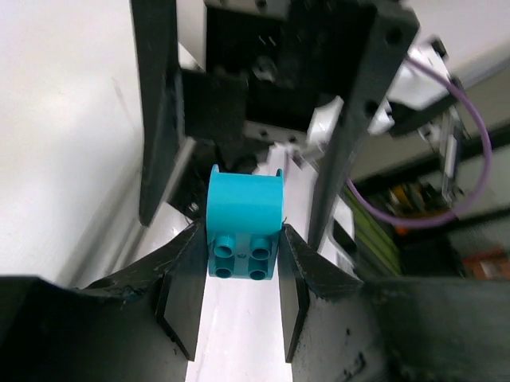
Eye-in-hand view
Check whether the teal lego @ 245,203 measures more than 0.05 metres from side to side. -> No.
